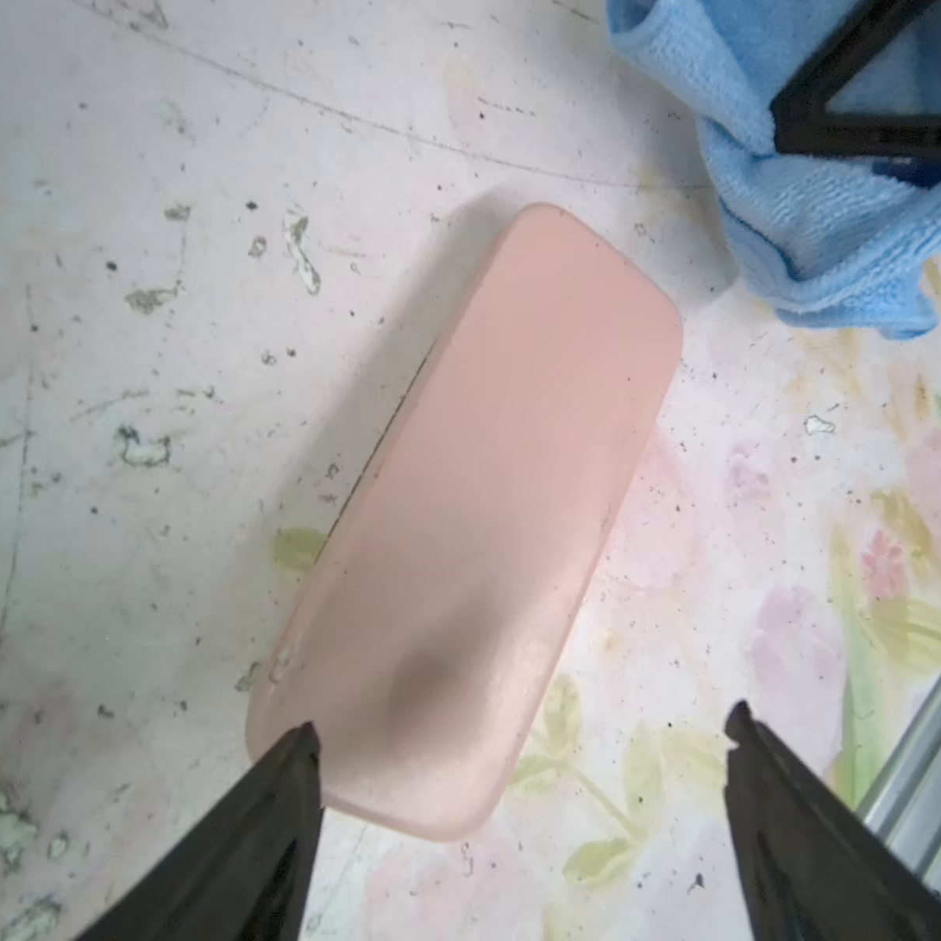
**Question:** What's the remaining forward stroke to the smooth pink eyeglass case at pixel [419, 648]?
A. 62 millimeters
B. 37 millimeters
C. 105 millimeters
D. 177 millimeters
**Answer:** B

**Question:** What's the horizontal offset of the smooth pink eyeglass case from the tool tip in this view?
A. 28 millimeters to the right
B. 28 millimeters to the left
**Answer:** B

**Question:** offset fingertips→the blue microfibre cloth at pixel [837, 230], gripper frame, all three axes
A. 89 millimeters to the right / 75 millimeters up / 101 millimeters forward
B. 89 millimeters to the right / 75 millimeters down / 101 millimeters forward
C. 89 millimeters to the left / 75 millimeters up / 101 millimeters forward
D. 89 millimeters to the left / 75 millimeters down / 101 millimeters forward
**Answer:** A

